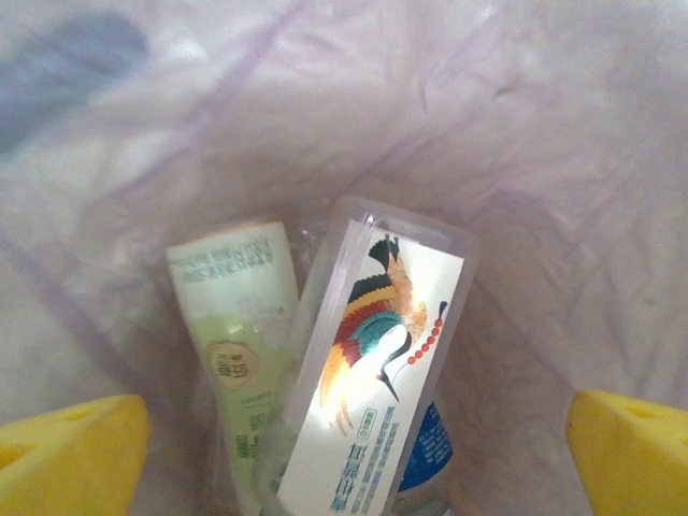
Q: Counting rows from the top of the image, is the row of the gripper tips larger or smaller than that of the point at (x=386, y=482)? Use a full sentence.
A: The row number is smaller for the gripper tips.
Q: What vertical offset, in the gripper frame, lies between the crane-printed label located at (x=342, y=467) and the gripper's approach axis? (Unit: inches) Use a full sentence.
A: The up/down offset of the crane-printed label located at (x=342, y=467) from the tool axis, in the end effector's frame, is 2.7 in down.
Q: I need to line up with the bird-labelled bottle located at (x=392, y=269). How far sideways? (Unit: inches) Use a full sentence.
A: In the left-right direction, the bird-labelled bottle located at (x=392, y=269) is displaced from the claw by 0.5 in to the right.
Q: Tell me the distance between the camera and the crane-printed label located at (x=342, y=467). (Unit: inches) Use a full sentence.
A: The camera is separated from the crane-printed label located at (x=342, y=467) by 6.3 in.
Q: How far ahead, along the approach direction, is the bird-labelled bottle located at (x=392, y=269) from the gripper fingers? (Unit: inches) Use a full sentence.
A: The approach depth from the fingertips to the bird-labelled bottle located at (x=392, y=269) is about 2.7 in.
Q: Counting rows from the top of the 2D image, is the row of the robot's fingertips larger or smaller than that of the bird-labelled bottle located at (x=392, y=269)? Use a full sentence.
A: The row number is larger for the robot's fingertips.
